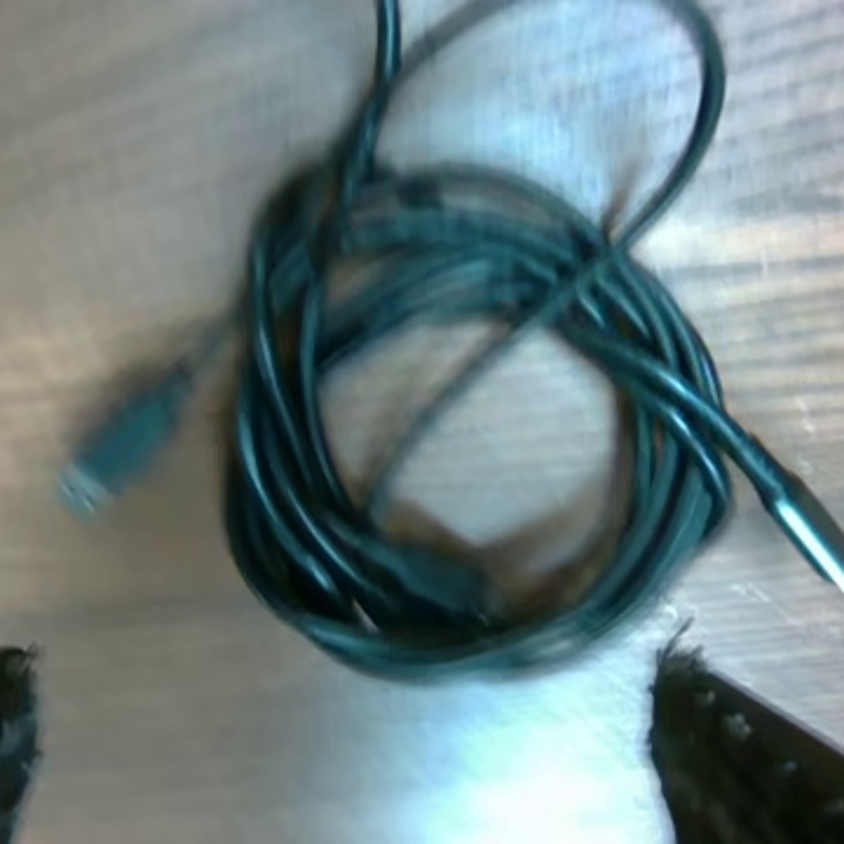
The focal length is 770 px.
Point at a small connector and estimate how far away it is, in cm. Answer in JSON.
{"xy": [134, 432], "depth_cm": 18.9}
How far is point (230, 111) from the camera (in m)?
0.17
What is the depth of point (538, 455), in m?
0.19
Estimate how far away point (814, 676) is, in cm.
19.6
